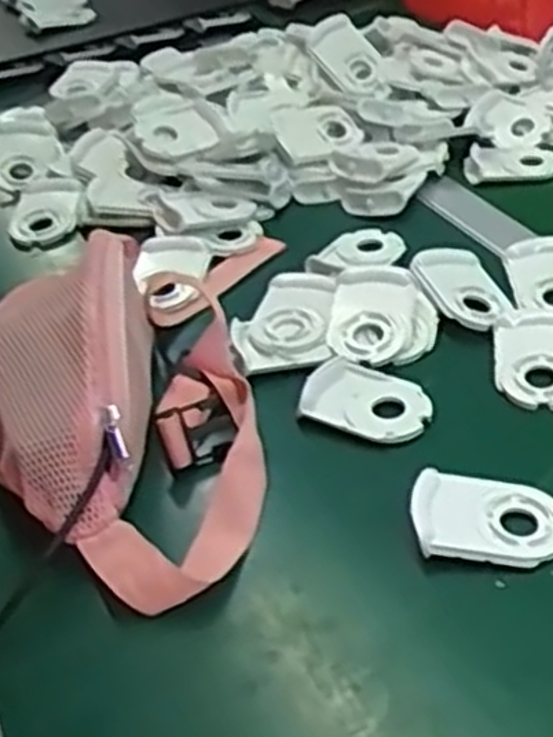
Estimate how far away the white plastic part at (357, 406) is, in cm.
64.3
